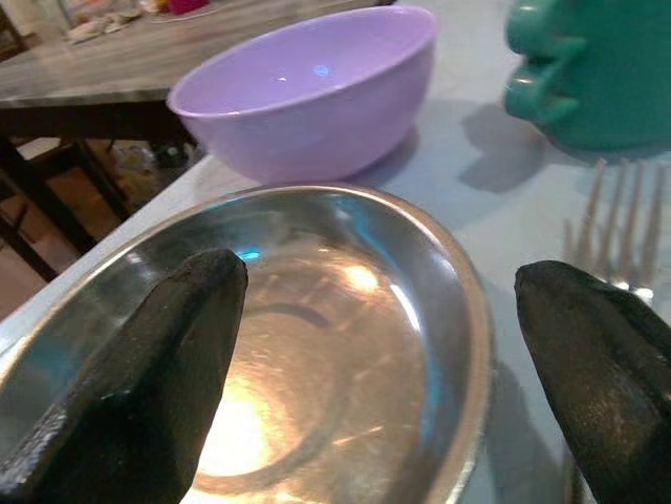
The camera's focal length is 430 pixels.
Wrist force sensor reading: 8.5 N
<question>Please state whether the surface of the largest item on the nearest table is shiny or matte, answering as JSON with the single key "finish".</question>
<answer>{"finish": "shiny"}</answer>
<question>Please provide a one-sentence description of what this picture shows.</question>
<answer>The picture shows two dark gripper fingers above a light-coloured table on which there are a round metal dish, a purple bowl, a green object with a scalloped handle, and a fork.</answer>
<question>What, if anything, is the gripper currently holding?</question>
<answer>The gripper does not appear to be holding anything.</answer>
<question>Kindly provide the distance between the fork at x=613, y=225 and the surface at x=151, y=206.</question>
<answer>25.1 centimetres.</answer>
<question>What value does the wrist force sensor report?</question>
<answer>The wrist force sensor reports 8.5 N.</answer>
